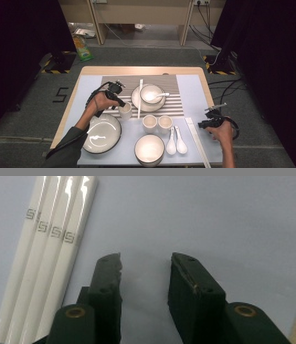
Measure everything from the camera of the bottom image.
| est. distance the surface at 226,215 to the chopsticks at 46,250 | 9 centimetres |
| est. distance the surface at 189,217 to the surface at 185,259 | 3 centimetres |
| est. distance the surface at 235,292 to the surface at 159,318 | 4 centimetres |
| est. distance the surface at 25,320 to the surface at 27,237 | 4 centimetres |
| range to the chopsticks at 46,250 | 11 centimetres |
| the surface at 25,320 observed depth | 10 centimetres |
